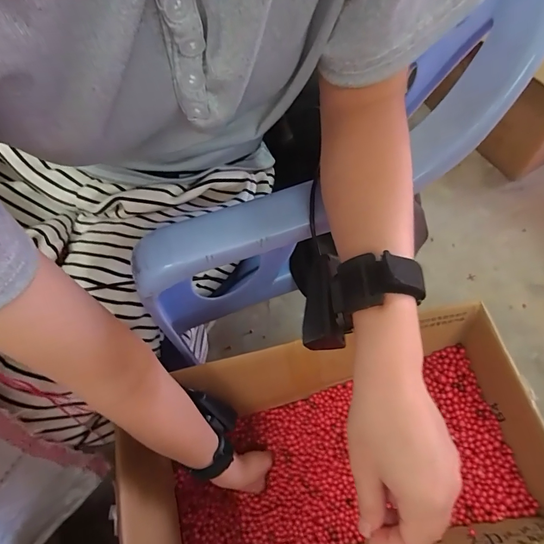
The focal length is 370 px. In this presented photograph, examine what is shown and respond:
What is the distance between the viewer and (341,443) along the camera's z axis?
447mm

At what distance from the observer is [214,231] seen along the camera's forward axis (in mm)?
298

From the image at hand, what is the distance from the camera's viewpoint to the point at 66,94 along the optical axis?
0.620 feet

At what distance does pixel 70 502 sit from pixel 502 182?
1.269 metres

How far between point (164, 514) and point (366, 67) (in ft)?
1.579

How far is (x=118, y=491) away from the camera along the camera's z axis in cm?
35.1

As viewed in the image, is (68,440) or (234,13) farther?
(68,440)

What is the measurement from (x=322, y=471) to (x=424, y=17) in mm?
459

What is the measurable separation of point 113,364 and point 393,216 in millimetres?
225

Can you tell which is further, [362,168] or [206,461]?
[206,461]

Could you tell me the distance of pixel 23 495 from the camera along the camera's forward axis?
359mm

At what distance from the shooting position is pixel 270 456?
0.464 metres

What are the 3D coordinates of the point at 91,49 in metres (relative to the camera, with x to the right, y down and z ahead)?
(-0.077, -0.093, 0.177)

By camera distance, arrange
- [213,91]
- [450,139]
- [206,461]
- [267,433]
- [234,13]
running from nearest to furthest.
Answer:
[234,13]
[213,91]
[450,139]
[206,461]
[267,433]

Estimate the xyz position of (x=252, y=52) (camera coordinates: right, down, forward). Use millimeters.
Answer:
(-8, -105, 196)

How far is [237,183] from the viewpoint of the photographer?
16.71 inches

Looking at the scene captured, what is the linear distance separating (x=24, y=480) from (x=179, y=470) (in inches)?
7.33

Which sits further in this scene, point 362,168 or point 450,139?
point 450,139

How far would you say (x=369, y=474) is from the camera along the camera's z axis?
0.657 ft

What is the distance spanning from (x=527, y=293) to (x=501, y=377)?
1.963 ft

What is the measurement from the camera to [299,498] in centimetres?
44.4

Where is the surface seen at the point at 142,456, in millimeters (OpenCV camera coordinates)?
(-147, 214, 404)

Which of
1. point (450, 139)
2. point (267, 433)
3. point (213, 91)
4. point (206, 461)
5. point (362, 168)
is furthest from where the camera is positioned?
point (267, 433)
